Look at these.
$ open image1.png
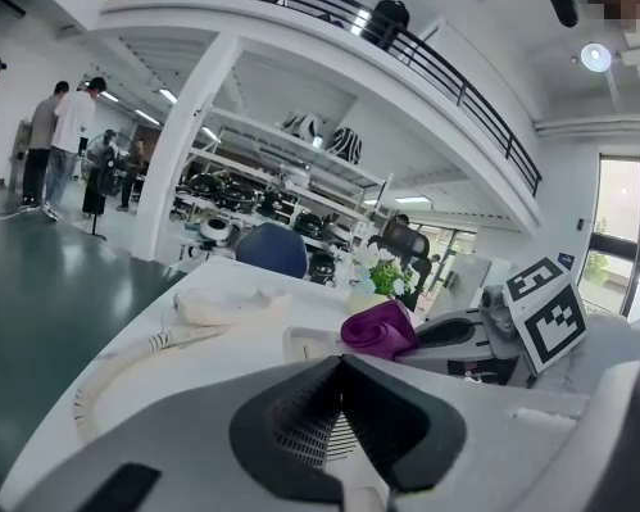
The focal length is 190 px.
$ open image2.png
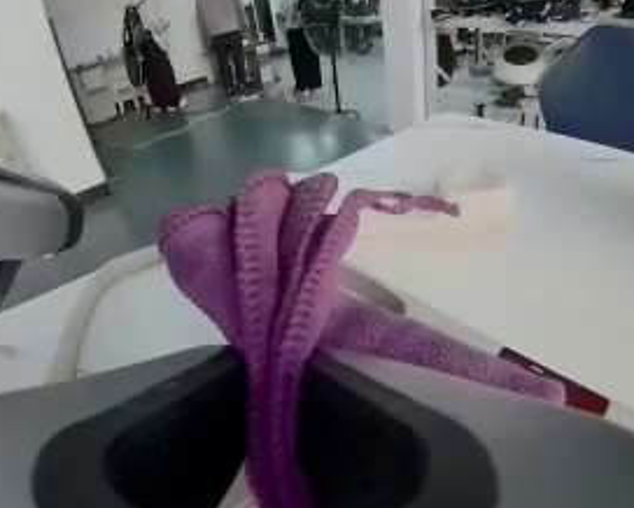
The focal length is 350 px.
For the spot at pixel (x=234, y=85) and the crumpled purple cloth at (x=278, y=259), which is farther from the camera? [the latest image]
The spot at pixel (x=234, y=85)

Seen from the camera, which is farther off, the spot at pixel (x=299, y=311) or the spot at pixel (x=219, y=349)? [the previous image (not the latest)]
The spot at pixel (x=299, y=311)

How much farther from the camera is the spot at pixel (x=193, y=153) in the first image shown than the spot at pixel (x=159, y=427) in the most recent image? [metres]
1.5 m

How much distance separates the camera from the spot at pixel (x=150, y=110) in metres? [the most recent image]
3.8 m

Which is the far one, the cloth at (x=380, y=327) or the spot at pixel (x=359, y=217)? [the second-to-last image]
The spot at pixel (x=359, y=217)

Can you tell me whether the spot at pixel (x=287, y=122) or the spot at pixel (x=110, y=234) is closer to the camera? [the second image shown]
The spot at pixel (x=110, y=234)

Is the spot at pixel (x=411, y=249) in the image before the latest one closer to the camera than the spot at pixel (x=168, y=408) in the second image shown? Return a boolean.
False

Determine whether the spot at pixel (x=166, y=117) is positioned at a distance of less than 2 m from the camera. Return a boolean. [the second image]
False

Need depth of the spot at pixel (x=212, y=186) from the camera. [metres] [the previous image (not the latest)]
1.8 m

